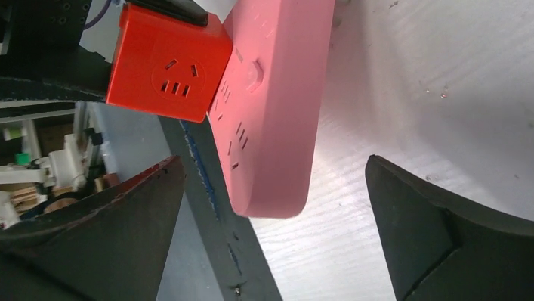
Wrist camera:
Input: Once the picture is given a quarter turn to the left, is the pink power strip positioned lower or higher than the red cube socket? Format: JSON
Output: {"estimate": "higher"}
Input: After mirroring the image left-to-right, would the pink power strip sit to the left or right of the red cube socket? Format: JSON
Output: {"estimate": "left"}
